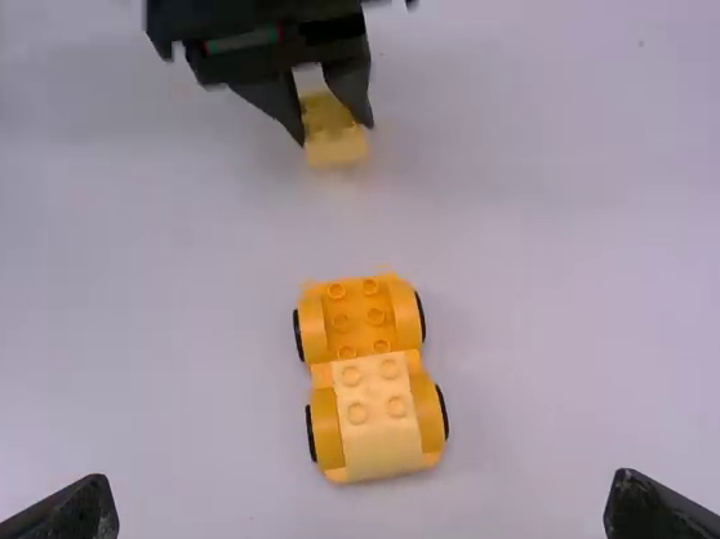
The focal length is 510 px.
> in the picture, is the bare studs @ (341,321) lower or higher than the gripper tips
Higher.
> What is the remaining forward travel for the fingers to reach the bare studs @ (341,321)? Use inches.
About 5.6 in.
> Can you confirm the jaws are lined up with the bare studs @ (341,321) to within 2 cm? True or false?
False.
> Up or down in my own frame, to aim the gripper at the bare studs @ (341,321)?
Down.
